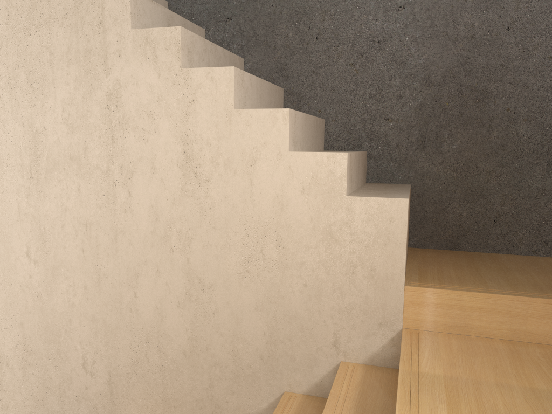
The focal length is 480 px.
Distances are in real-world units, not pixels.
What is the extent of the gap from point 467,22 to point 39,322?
108 inches

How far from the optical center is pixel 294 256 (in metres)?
2.08

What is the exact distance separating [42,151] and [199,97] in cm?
89

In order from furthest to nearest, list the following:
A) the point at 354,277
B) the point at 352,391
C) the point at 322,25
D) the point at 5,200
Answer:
the point at 322,25
the point at 5,200
the point at 354,277
the point at 352,391

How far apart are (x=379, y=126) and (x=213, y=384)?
162 centimetres

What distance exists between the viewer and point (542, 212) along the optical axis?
2507mm

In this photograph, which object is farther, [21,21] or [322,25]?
[322,25]

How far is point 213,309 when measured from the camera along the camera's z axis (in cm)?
222

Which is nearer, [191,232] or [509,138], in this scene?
[191,232]

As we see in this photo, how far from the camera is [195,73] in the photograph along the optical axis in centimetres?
211

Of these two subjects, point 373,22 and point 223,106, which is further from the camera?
point 373,22

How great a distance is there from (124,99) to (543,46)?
209cm

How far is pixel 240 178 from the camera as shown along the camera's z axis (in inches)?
83.0

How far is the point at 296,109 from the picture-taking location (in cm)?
281

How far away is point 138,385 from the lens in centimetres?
239

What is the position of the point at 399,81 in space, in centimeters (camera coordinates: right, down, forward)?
(68, -69, 263)

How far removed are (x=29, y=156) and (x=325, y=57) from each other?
5.47 feet

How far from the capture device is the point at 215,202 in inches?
84.8

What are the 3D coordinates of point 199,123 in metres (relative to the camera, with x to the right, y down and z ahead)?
(-0.34, -0.37, 2.13)

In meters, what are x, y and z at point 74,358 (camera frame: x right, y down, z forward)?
(-1.05, 0.79, 2.48)

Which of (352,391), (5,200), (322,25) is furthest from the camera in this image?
(322,25)

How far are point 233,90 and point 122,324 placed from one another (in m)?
1.27

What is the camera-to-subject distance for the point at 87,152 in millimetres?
2316
